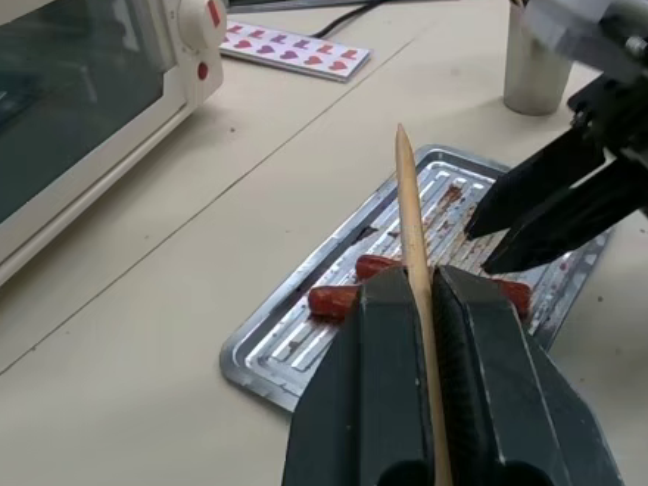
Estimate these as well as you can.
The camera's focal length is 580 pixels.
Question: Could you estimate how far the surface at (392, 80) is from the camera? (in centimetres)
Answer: Maybe 52.2 cm.

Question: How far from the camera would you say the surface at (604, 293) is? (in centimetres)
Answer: The depth is 30.6 cm.

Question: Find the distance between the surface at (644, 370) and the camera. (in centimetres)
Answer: Maybe 26.9 cm.

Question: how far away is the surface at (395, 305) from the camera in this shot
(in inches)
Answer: Approximately 3.0 in.

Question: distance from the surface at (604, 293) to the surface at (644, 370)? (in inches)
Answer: Best guess: 2.0 in.

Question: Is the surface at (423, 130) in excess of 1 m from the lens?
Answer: no

